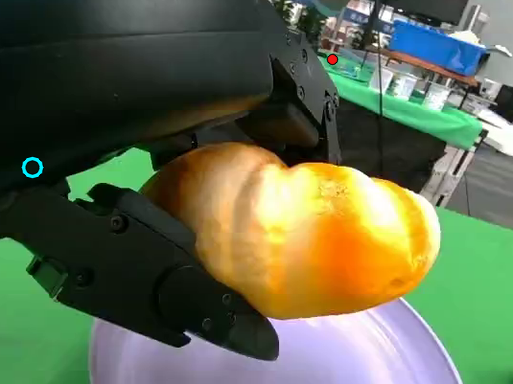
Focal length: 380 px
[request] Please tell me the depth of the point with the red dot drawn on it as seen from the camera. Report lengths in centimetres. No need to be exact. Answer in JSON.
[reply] {"estimate_cm": 116}
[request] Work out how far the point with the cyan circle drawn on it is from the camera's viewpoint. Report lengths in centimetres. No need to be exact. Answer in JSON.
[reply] {"estimate_cm": 6}
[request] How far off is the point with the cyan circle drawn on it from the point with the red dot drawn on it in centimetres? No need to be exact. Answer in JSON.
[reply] {"estimate_cm": 121}
